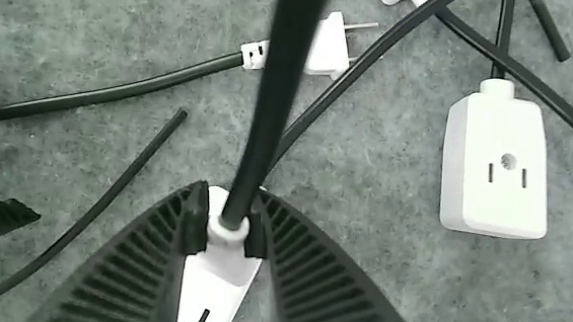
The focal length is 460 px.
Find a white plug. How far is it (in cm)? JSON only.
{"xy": [493, 195], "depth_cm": 15.6}
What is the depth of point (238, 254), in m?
0.13
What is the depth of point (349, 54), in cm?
18.1
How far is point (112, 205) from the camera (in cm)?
17.1
